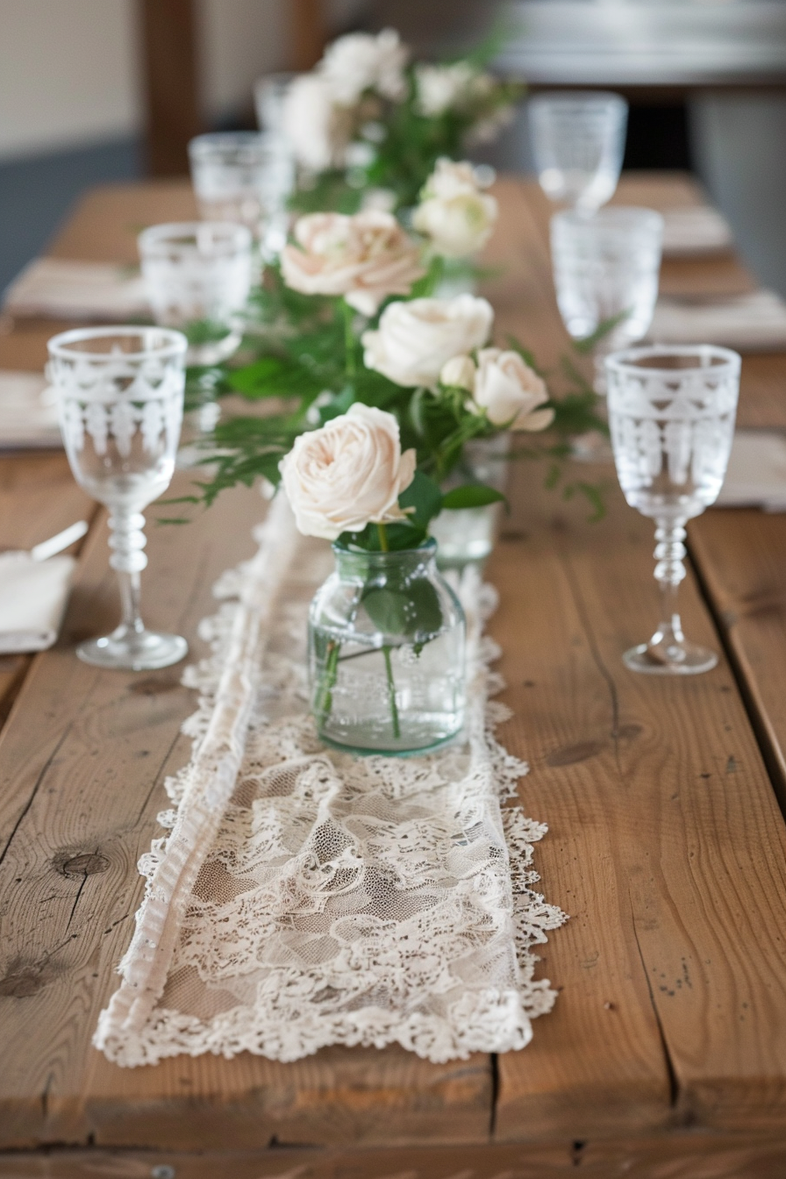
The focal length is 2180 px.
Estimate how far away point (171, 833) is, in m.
1.03
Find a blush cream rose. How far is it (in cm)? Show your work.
Position in the image: (351, 259)
Opposite edges: (282, 253), (421, 263)
Span in the image = √((421 - 282)² + (263 - 253)²) = 139 px
Physical span ≈ 7.9 cm
Distance = focal length × physical span / span in the image = 2180 × 7.9 / 139 = 123.9 cm
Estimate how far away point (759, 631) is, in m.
1.24
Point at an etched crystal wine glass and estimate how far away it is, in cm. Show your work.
Position in the image: (123, 459)
Opposite edges: (113, 326), (134, 668)
Span in the image = √((134 - 113)² + (668 - 326)²) = 343 px
Physical span ≈ 18.7 cm
Distance = focal length × physical span / span in the image = 2180 × 18.7 / 343 = 118.9 cm
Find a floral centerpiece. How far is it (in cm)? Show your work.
Position in the image: (393, 353)
Opposite edges: (261, 321), (594, 398)
Span in the image = √((594 - 261)² + (398 - 321)²) = 342 px
Physical span ≈ 19.3 cm
Distance = focal length × physical span / span in the image = 2180 × 19.3 / 342 = 123.0 cm
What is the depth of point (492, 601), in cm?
128.8
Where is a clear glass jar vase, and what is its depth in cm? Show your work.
Position in the image: (387, 653)
Opposite edges: (384, 554), (389, 753)
Span in the image = √((389 - 384)² + (753 - 554)²) = 199 px
Physical span ≈ 10.0 cm
Distance = focal length × physical span / span in the image = 2180 × 10.0 / 199 = 109.5 cm
